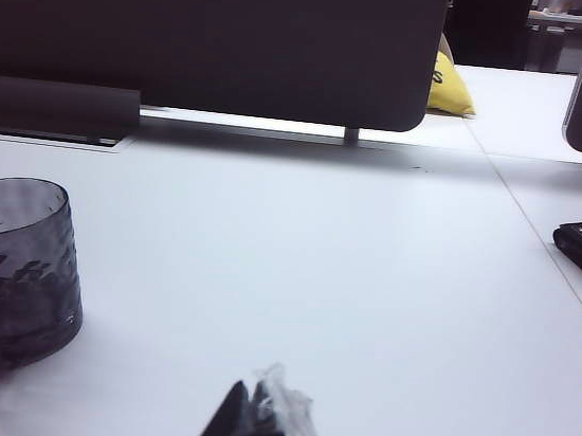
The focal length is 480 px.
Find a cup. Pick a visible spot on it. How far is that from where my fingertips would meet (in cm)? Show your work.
Where the fingertips would meet: pixel (251, 383), depth ≈ 9.6 cm
Cup: pixel (14, 273), depth ≈ 27.7 cm
Forward = object depth - fingertip depth = 27.7 - 9.6 = 18.1 cm
Right of the fingertips ≈ -15.2 cm
Down from the fingertips ≈ 0.7 cm
Straight-line distance = √(forward² + right² + down²) = √(18.1² + (-15.2)² + 0.7²) = 23.6 cm
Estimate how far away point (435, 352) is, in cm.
34.4
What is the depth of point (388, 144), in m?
0.74
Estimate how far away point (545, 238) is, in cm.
50.8
